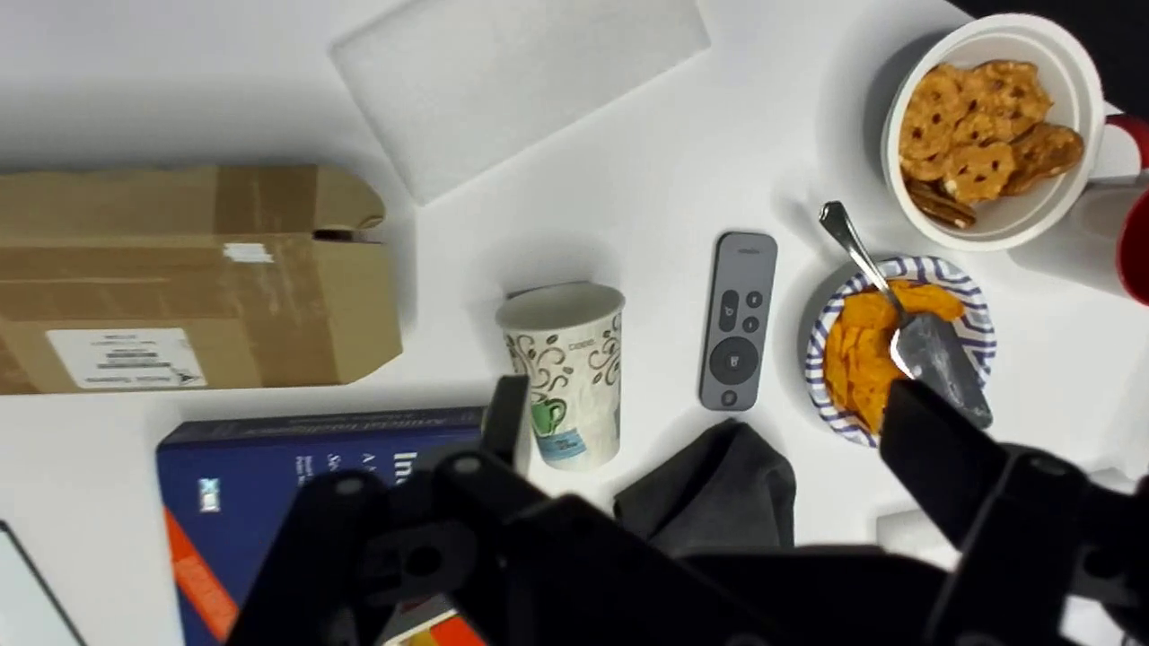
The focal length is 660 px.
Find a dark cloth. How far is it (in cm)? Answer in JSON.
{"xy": [718, 493], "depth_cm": 49.5}
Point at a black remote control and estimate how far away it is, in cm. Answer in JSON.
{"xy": [739, 321], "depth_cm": 50.5}
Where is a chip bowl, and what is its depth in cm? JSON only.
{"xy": [811, 358], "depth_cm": 48.9}
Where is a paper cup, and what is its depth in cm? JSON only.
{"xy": [570, 386], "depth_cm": 42.8}
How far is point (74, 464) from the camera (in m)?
0.48
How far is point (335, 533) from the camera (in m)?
0.10
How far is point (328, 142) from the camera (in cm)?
44.3
